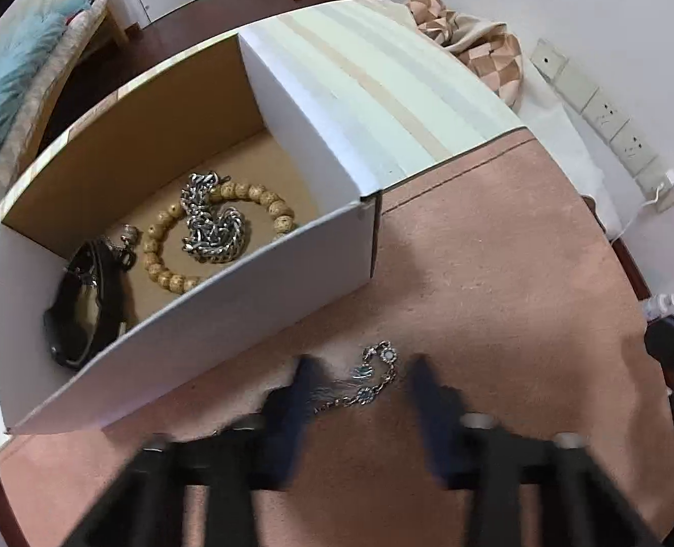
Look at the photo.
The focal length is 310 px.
Q: How far off is the spot at (440, 196) from whoever took this picture, in m? Digits only.
A: 0.148
Q: Compute the norm of the vector from the spot at (411, 74) to the spot at (614, 220). Answer in m. Digits only.
A: 0.510
Q: Please report the distance between the lens and the spot at (411, 74). Answer in m. Digits only.
A: 0.181
Q: Need the farther of the spot at (571, 187) and the spot at (614, 220) from the camera.
A: spot at (614, 220)
Q: From the camera's point of view, is the spot at (154, 125) more than 0.28 m away?
A: No
Q: What's the depth of the spot at (554, 140) in this frame, in m? Digits only.
A: 0.453
Q: Distance, the spot at (154, 125) to the spot at (571, 187), in m? Digits only.
A: 0.236
Q: Give me the range from the camera to the spot at (387, 437). Answer in m. Digits only.
A: 0.115
